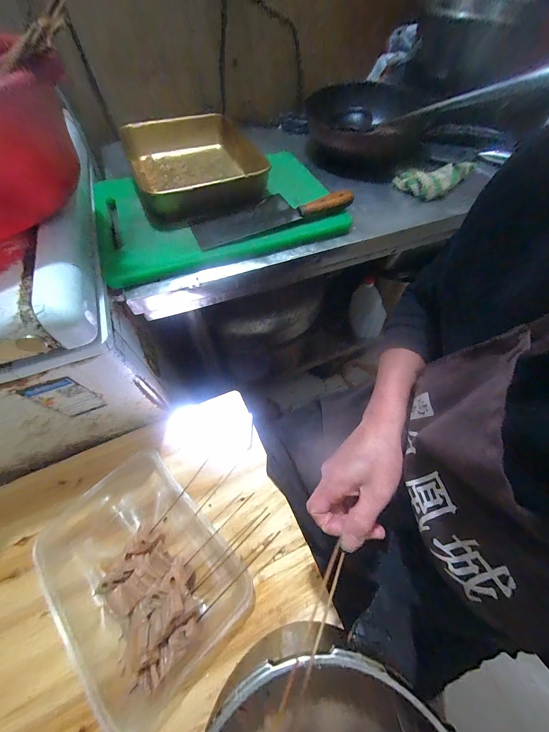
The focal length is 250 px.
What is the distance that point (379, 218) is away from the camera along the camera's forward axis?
503 mm

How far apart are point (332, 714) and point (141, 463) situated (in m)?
0.486

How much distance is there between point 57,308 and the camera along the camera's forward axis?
0.929ft

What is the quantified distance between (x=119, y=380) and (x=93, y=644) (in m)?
0.398

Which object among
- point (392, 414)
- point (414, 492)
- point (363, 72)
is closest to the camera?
point (414, 492)

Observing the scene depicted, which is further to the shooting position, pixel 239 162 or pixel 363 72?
pixel 363 72

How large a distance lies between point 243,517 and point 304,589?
0.152m

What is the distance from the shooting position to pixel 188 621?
37.3cm

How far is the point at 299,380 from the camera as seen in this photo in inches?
46.23

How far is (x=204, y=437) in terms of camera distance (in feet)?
1.802

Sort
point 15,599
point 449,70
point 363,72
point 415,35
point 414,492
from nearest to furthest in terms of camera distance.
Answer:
point 414,492
point 15,599
point 449,70
point 415,35
point 363,72

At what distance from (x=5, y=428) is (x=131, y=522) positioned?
0.255 meters

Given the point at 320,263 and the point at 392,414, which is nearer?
the point at 392,414

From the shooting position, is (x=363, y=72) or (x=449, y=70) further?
(x=363, y=72)

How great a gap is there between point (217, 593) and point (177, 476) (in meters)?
0.204

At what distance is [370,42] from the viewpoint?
659 millimetres

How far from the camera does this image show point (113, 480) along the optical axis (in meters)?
0.483

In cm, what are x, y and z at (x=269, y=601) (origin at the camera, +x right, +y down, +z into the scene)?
(-0.8, 39.3, 42.0)

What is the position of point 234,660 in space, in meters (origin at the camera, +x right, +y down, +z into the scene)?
(-0.062, 0.451, 0.385)

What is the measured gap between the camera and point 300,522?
18.80 inches

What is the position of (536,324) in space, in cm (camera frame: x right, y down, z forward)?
(18.0, -2.9, 17.3)

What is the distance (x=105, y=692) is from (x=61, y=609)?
0.133m

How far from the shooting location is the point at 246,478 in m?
0.513
